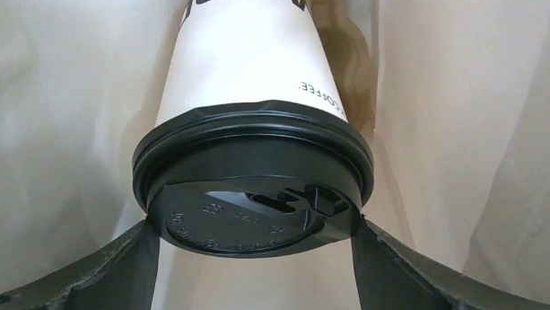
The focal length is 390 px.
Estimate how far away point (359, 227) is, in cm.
13.7
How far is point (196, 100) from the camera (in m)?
0.129
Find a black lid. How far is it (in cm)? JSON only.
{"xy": [253, 171], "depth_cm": 10.9}
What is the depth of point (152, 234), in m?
0.135
